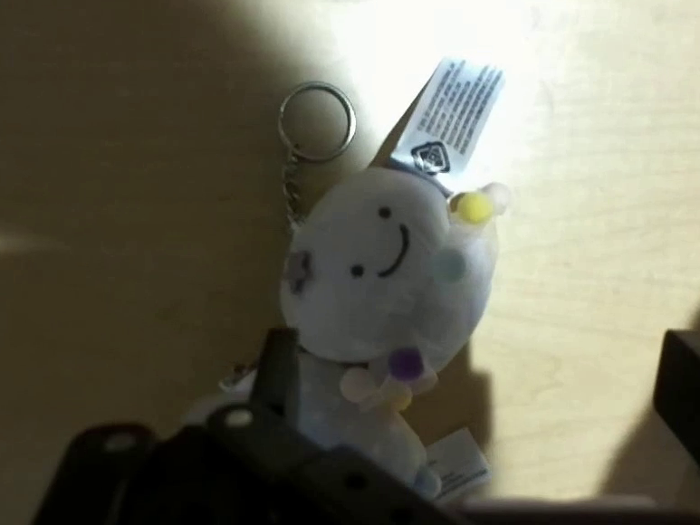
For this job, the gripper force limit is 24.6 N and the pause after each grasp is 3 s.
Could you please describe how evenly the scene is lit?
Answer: Unevenly, with a bright glare at the top
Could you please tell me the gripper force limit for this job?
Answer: The gripper force limit for this job is 24.6 N.
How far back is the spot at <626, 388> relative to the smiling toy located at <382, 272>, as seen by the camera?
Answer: 0.077 meters
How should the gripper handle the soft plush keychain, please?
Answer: Please grip its soft body gently and avoid pulling on the chain or the tag.
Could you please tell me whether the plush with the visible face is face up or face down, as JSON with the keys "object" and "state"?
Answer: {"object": "plush with the visible face", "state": "face up"}
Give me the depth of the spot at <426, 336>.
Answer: 0.199 meters
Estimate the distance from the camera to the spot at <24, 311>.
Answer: 0.239 meters
